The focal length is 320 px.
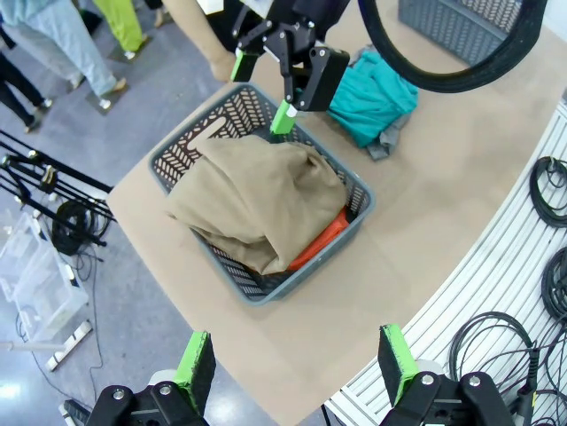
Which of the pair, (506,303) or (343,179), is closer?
(343,179)

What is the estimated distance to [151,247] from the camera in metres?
0.58

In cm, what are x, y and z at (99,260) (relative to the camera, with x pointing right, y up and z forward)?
(-107.0, -17.9, 159.5)

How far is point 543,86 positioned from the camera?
21.34 inches

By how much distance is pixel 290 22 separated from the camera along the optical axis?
0.26 meters

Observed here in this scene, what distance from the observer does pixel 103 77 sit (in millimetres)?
1669

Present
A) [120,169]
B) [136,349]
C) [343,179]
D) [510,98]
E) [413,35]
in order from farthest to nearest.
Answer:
[120,169]
[136,349]
[413,35]
[510,98]
[343,179]

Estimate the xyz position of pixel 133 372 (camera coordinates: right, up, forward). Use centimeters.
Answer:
(-80.5, -74.3, 141.5)

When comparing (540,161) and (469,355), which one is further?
(540,161)

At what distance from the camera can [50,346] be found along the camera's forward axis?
1.35m

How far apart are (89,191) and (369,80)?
6.011ft

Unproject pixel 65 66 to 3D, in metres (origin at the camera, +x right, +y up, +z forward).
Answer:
(-1.691, 1.231, 1.781)

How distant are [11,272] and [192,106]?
5.539ft

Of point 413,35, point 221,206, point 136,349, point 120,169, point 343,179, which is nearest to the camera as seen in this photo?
point 221,206

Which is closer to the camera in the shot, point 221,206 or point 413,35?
point 221,206

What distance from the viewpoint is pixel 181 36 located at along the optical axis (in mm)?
1927

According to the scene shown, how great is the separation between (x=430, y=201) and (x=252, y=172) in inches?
12.81

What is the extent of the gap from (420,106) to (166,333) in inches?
57.23

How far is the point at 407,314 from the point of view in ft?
1.60

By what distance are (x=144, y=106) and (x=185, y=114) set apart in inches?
13.57

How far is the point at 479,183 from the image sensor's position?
1.702 ft

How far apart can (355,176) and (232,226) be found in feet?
0.58

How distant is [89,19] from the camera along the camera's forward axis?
212.3 centimetres
